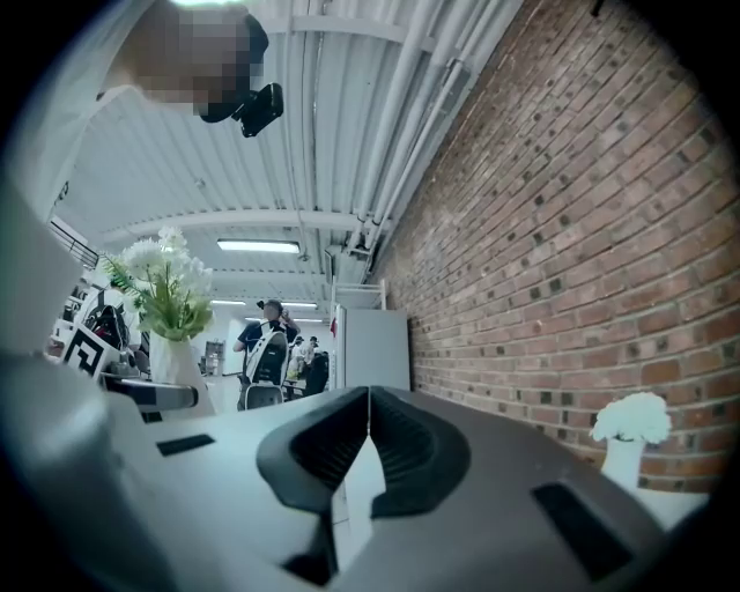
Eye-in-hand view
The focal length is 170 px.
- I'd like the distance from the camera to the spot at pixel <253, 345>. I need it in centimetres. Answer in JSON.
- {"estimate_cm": 130.0}
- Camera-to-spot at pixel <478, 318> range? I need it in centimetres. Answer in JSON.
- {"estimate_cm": 72.5}
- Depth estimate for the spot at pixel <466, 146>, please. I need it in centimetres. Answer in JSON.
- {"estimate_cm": 73.0}
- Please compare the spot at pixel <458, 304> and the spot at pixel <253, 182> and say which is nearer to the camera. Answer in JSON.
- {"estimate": "spot at pixel <458, 304>"}
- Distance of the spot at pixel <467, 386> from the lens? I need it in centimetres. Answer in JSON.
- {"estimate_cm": 73.3}
